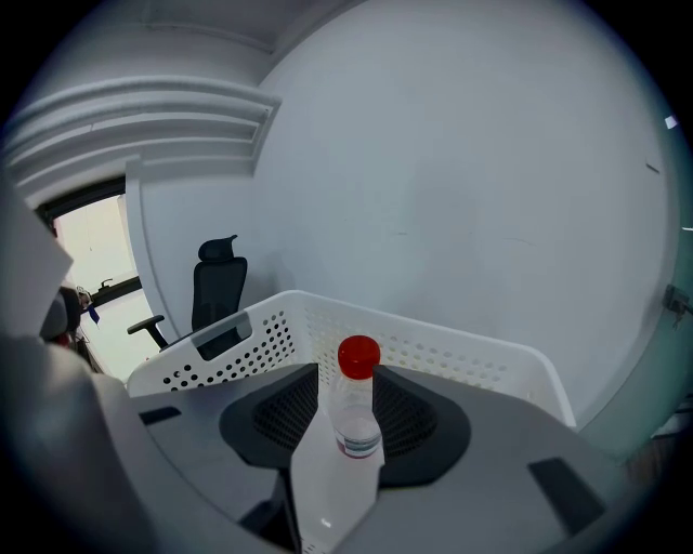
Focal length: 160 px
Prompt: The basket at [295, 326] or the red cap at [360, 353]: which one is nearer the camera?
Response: The red cap, I think.

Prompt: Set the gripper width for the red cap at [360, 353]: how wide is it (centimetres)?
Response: The red cap at [360, 353]: about 3.1 centimetres.

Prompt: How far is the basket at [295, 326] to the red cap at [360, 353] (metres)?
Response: roughly 0.187 metres

